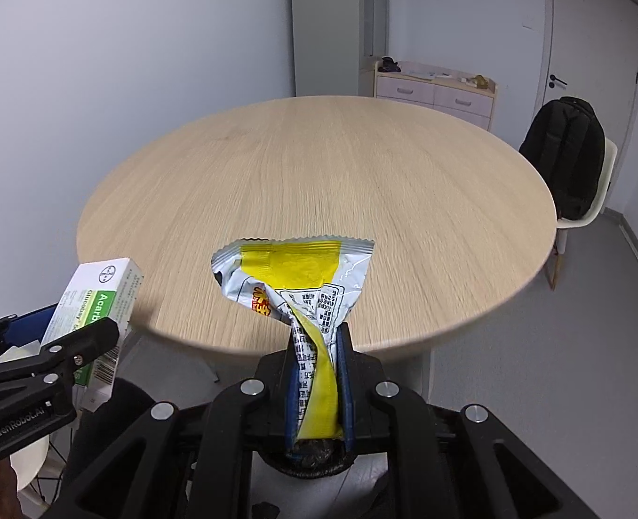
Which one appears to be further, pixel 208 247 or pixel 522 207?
pixel 522 207

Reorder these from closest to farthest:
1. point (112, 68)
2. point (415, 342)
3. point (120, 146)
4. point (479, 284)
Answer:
point (415, 342)
point (479, 284)
point (112, 68)
point (120, 146)

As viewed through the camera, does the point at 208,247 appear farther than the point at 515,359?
No

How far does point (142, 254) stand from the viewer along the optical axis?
259 millimetres

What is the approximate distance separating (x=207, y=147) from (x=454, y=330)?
495 mm

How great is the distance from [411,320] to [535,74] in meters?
2.394

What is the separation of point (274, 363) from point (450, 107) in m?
1.905

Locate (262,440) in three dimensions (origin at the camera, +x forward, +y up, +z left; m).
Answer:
(0.064, -0.047, 0.015)

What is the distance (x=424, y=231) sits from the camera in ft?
0.870

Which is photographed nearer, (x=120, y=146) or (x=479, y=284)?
(x=479, y=284)

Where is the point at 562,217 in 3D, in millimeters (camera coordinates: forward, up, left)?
(796, 160, -913)

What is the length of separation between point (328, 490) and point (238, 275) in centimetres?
81.1

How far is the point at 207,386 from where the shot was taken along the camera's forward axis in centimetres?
86.9

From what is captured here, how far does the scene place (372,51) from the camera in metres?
1.391

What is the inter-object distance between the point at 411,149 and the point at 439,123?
22.6 centimetres

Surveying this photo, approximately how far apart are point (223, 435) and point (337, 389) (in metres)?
0.045

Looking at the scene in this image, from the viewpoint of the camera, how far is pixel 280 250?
0.122 metres

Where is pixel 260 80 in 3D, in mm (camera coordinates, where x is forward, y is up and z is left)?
(1246, 903, 299)

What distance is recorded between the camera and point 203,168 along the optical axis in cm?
40.4

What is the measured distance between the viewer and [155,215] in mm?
312

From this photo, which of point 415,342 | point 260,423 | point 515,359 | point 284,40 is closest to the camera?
point 260,423

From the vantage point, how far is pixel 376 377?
0.281ft

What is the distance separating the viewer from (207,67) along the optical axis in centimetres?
91.6
